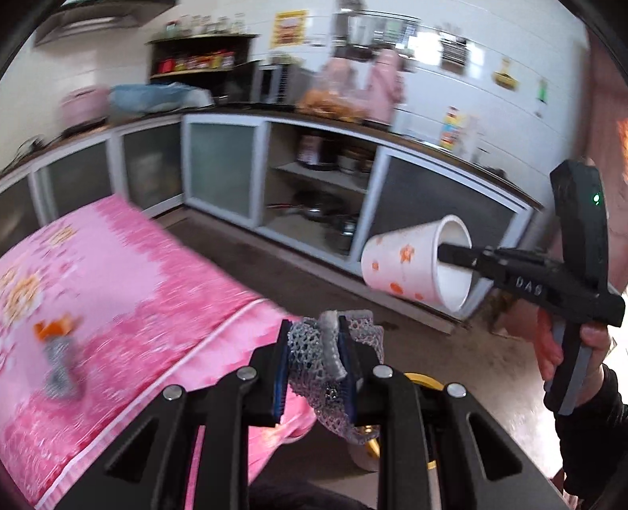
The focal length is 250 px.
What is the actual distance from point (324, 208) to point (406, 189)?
0.634 metres

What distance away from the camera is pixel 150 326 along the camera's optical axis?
0.256m

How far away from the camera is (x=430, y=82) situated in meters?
0.986

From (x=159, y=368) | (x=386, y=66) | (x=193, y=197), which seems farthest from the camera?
(x=193, y=197)

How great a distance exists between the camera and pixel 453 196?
771 millimetres

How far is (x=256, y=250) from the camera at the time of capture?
1350 millimetres

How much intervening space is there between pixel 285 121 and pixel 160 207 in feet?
3.183

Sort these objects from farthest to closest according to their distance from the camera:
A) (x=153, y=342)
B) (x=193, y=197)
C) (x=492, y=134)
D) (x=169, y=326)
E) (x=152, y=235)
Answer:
(x=193, y=197) → (x=492, y=134) → (x=152, y=235) → (x=169, y=326) → (x=153, y=342)

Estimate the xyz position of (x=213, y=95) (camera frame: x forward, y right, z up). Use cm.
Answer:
(153.2, -80.0, 128.8)

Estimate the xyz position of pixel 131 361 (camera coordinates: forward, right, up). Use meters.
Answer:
(0.208, -0.216, -0.123)

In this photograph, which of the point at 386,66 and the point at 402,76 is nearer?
the point at 386,66

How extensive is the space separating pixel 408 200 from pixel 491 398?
953 mm

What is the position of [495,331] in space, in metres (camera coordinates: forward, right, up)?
(1.053, 1.039, -0.420)

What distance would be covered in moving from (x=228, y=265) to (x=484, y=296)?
1225 mm

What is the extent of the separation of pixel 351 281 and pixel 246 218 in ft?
2.130

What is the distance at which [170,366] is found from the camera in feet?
0.722

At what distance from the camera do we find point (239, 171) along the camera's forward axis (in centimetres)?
114.6

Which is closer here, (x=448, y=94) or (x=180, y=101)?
(x=448, y=94)

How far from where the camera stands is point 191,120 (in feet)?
3.661

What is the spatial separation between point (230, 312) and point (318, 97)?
86.0cm

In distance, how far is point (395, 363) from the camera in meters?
0.873

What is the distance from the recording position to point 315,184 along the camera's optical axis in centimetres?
156.3
